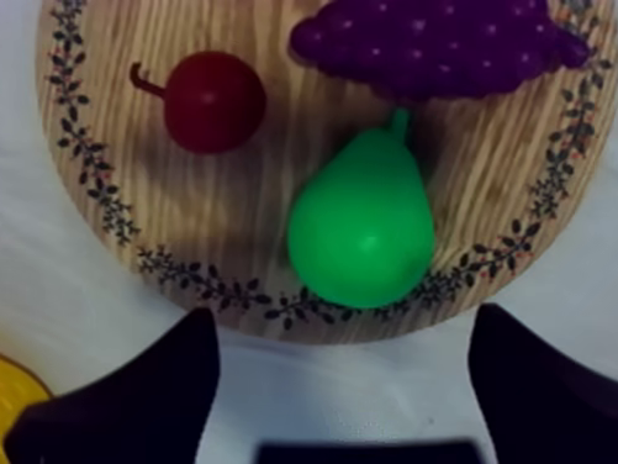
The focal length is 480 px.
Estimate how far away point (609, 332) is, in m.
0.29
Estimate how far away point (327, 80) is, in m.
0.24
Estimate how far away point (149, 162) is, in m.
0.25
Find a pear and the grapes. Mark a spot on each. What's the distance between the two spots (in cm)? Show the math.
Pear: at (364, 226), depth ≈ 20.6 cm
Grapes: at (442, 45), depth ≈ 19.1 cm
Gap in the image plane ≈ 8.5 cm
Depth gap = 20.6 − 19.1 = 1.5 cm
Total distance = √(gap in the image plane² + depth gap²) = √(8.5² + 1.5²) = 8.6 cm
